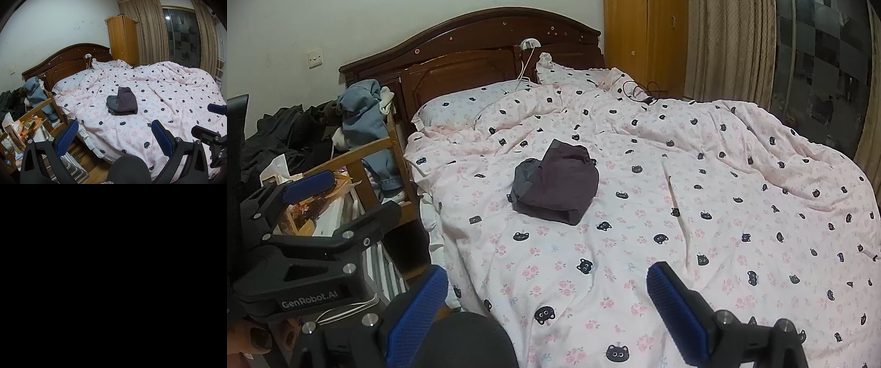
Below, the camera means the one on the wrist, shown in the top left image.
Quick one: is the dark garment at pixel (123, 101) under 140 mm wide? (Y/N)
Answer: N
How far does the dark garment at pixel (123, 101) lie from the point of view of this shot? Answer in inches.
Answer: around 19.9 in
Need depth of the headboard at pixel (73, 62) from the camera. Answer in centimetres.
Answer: around 117.3 cm
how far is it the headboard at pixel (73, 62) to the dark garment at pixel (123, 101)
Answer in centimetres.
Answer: around 109.2 cm
